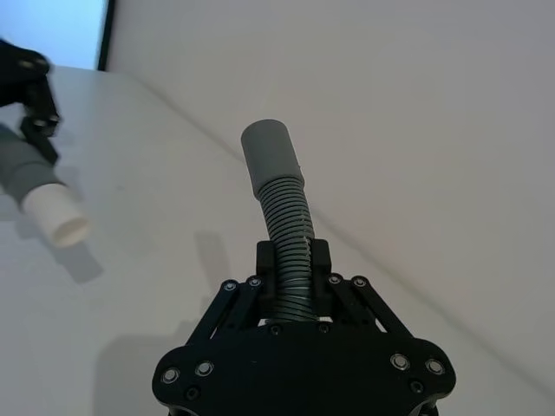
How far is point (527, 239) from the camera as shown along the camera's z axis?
14.91 inches

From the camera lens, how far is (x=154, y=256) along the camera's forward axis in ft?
1.033

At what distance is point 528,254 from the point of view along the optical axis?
15.04 inches

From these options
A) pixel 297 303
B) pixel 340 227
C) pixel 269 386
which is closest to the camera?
pixel 269 386

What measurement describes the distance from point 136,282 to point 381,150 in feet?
1.090

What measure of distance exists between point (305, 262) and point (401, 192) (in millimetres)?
326

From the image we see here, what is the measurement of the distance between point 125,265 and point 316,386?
0.243 meters

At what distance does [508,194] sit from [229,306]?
0.371 metres

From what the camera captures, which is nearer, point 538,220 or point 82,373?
point 82,373

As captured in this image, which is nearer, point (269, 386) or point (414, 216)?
point (269, 386)

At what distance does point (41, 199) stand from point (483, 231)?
43.5 centimetres

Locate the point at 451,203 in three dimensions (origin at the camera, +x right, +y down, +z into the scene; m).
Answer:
(0.211, -0.006, 0.416)

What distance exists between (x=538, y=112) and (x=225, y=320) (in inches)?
15.16

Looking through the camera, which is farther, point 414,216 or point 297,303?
point 414,216

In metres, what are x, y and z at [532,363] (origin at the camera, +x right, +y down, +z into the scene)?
(0.303, 0.186, 0.404)

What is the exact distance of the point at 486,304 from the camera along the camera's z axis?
0.420 meters

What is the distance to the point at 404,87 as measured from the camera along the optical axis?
0.412 metres

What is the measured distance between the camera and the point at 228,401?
0.294 ft

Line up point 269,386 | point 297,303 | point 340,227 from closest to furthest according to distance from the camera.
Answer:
1. point 269,386
2. point 297,303
3. point 340,227

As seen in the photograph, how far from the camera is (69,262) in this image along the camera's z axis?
26.7 centimetres

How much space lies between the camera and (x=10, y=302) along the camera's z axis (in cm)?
22.4

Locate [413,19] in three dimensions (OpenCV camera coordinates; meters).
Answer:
(0.156, -0.220, 0.394)

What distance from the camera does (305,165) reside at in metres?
0.518
